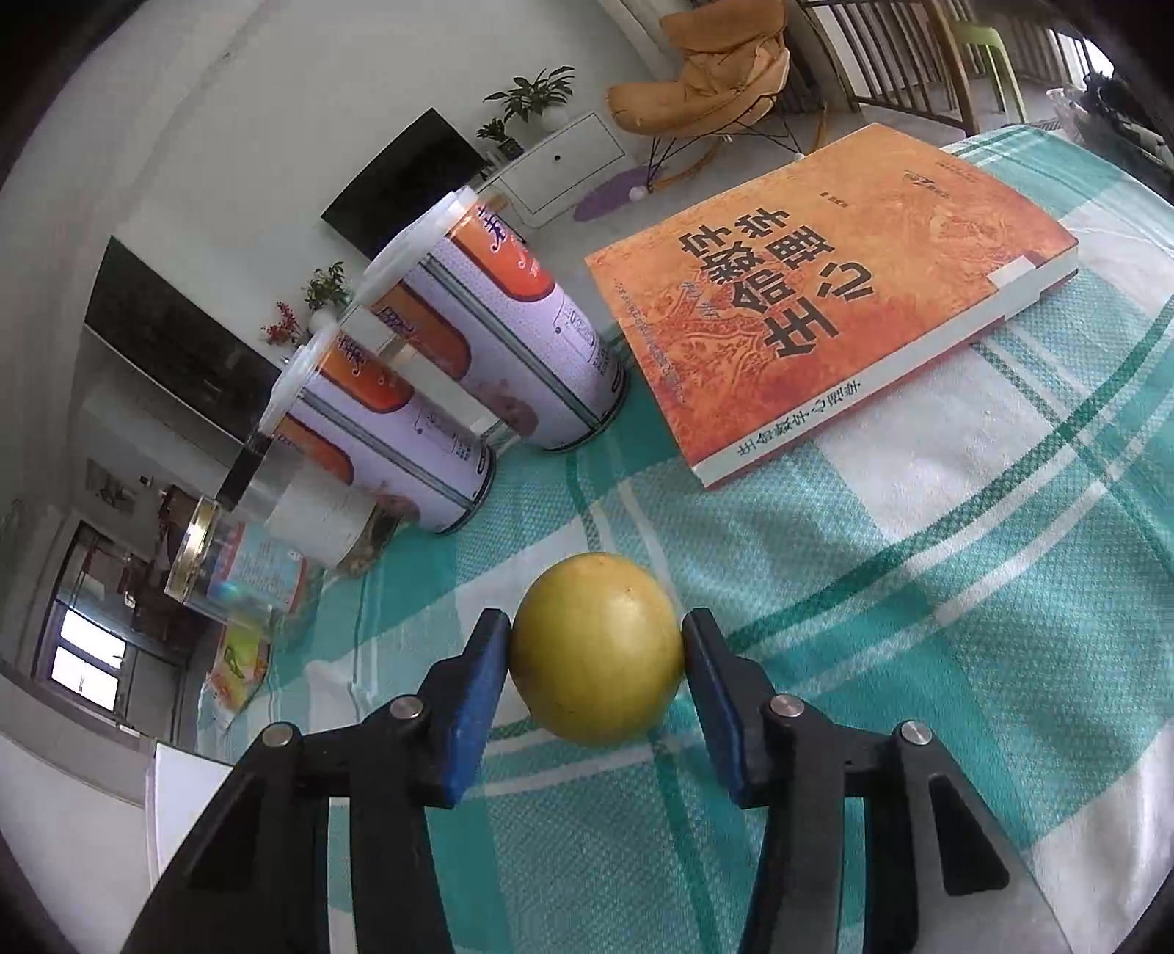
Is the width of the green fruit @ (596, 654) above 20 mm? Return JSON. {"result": true}
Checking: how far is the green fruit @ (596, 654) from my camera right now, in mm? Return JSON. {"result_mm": 93}
